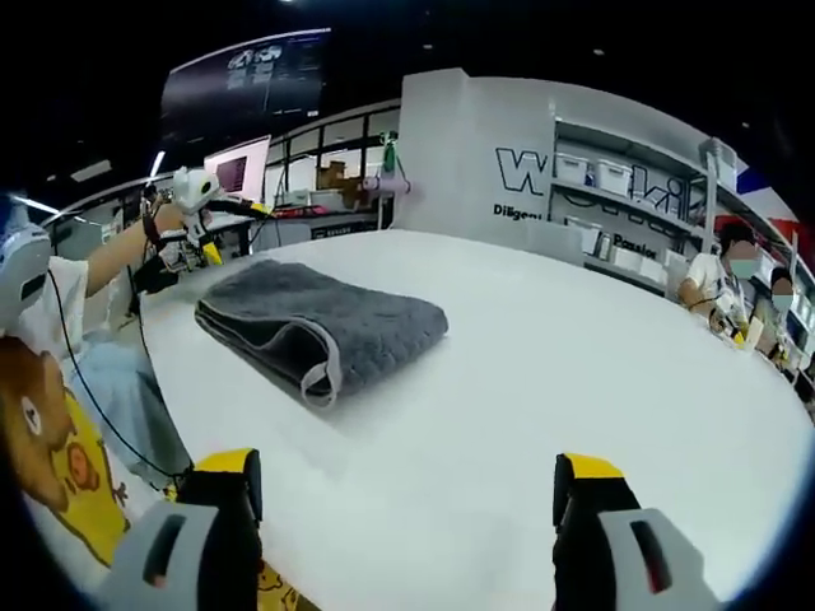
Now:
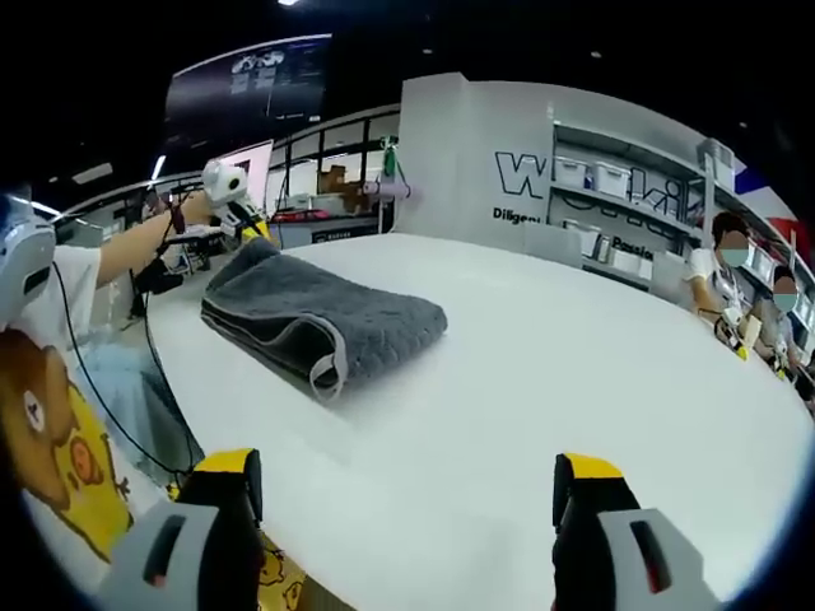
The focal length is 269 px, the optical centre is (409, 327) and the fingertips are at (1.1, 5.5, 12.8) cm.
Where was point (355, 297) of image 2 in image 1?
[352, 298]
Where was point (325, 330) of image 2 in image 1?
[317, 336]
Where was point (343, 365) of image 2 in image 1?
[336, 375]
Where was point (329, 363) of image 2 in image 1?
[322, 372]
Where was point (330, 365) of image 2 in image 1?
[323, 374]
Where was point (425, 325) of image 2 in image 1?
[425, 327]
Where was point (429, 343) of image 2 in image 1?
[429, 346]
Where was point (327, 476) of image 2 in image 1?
[322, 488]
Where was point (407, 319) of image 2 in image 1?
[406, 321]
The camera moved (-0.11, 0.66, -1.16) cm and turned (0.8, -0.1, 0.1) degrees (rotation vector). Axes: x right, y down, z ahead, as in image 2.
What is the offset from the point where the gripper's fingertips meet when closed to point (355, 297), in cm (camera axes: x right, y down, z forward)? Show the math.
Same point in image 1: (352, 298)
Lens distortion: small
Corrected for the turn = (352, 298) rotated by (-0.8, 0.1, -0.1) degrees = (353, 302)
Shift in y = 302 - 297 = 5 px, too small to triangulate
Estimated depth ≈ 32.9 cm
Right of the camera ≈ -6.7 cm
Down from the camera ≈ -3.8 cm
Offset = (right, down, depth) - fingertips = (-6.7, -3.8, 32.9) - (1.1, 5.5, 12.8) = (-7.8, -9.3, 20.1) cm
Is that point where the fingertips would close? no
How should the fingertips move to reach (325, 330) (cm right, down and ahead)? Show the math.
Same point in image 1: (317, 336)
Lens distortion: small
Corrected for the turn = (317, 336) rotated by (-0.8, 0.1, -0.1) degrees = (317, 340)
Shift in y = 340 - 330 = 10 px
Pixels from centre = 340 - 327 = 13 px
Depth = (focal length * move down - pixels from centre * move ahead) / shift = (269 * 0.66 - 13 * (-1.16)) / 10 = (177.54 - (-15.08)) / 10 = 192.62 / 10 = 19.3 cm
Right of the camera ≈ -6.3 cm
Down from the camera ≈ 0.2 cm
Offset = (right, down, depth) - fingertips = (-6.3, 0.2, 19.3) - (1.1, 5.5, 12.8) = (-7.4, -5.3, 6.5) cm
Is that point where the fingertips would close? no
